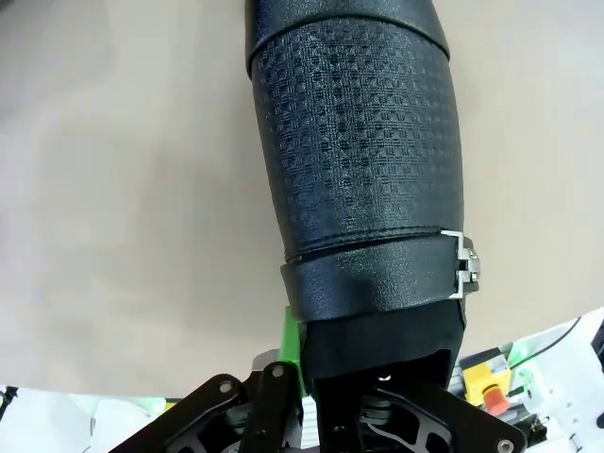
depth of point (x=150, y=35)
5 inches.

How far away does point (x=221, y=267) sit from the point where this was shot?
8 inches.

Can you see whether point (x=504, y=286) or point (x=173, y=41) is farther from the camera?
Point (x=504, y=286).

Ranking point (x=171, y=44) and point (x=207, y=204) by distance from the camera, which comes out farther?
Point (x=207, y=204).

